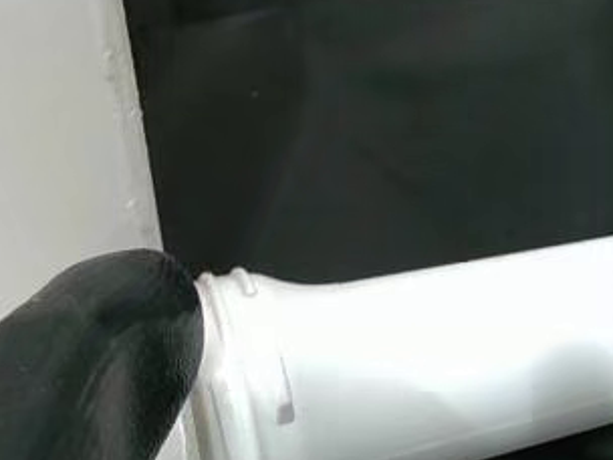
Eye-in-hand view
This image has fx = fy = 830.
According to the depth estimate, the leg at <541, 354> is 13.4 centimeters from the camera.
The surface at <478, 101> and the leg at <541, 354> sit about 13.0 centimeters from each other.
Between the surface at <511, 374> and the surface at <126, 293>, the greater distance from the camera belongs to the surface at <511, 374>.
